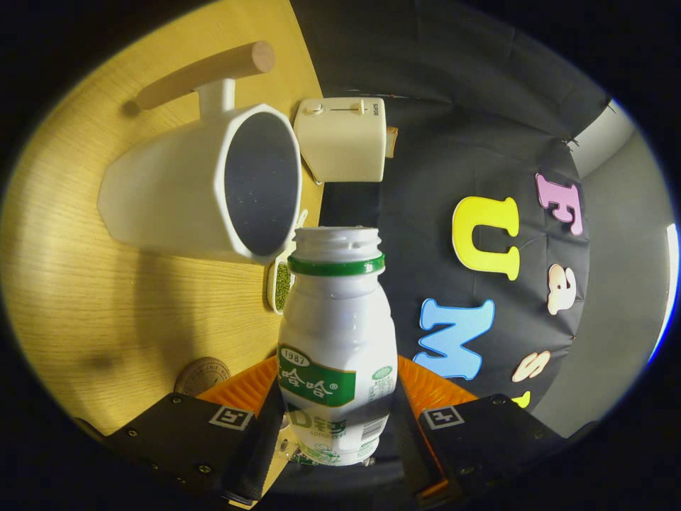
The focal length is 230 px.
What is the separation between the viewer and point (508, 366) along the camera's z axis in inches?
27.32

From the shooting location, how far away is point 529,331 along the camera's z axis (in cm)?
70.6

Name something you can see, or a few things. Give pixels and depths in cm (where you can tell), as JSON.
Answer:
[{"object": "cream box-shaped appliance", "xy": [342, 138], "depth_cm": 34.5}, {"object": "wooden handle", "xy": [203, 73]}, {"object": "cup", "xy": [200, 188]}]

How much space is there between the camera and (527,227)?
76.2cm

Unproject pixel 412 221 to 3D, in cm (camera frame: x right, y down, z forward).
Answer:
(25.1, -13.7, 77.9)

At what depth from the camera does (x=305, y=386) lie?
0.09m

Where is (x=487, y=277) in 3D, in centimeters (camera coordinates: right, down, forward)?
(55.2, 9.0, 74.4)

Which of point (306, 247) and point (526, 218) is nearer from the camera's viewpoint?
point (306, 247)

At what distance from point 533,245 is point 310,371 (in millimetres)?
1085

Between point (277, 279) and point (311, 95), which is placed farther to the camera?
point (311, 95)

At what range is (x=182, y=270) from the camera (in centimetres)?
18.8

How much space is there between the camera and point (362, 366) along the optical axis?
0.08 meters

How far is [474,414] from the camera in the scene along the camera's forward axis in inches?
2.27

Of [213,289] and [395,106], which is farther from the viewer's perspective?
[395,106]

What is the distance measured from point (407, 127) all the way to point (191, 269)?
1005 millimetres

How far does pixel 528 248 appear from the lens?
752mm

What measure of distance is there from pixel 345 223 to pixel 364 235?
0.71 m

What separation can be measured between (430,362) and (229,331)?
0.73 meters
